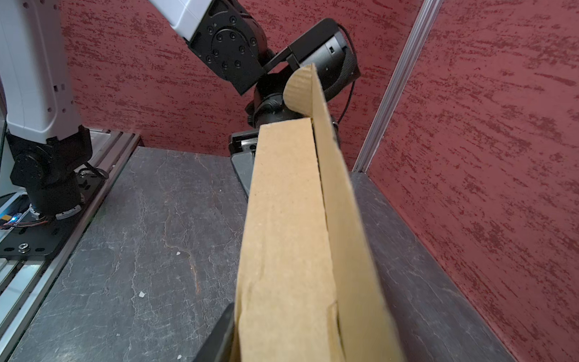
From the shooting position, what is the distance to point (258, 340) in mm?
72

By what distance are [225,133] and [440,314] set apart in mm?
659

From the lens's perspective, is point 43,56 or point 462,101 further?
point 462,101

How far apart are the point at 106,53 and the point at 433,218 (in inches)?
34.76

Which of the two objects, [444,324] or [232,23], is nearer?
[232,23]

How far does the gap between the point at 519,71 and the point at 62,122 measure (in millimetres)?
767

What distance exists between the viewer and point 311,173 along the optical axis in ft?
0.397

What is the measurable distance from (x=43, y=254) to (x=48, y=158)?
0.424ft

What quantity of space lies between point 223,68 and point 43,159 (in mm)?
301

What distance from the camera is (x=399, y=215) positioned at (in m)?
0.725

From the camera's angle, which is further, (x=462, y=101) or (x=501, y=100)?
(x=462, y=101)

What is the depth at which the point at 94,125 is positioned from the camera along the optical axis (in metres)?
0.639

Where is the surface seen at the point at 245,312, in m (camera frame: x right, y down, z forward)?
(-0.015, 0.041, 0.080)

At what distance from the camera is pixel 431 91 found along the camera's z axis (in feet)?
2.132

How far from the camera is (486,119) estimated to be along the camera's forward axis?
0.513 meters

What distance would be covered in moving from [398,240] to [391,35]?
0.528 m

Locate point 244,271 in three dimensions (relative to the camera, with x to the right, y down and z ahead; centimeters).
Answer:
(-1.7, 3.2, 9.1)

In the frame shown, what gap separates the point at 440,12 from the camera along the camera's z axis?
645 millimetres

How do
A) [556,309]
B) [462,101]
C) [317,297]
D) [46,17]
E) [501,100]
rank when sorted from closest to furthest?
1. [317,297]
2. [46,17]
3. [556,309]
4. [501,100]
5. [462,101]

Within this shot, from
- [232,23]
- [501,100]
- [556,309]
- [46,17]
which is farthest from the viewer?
[501,100]

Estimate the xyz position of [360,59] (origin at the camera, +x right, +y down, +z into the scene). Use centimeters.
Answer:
(20.7, -33.0, 70.7)

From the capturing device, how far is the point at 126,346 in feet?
0.949

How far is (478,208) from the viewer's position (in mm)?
515
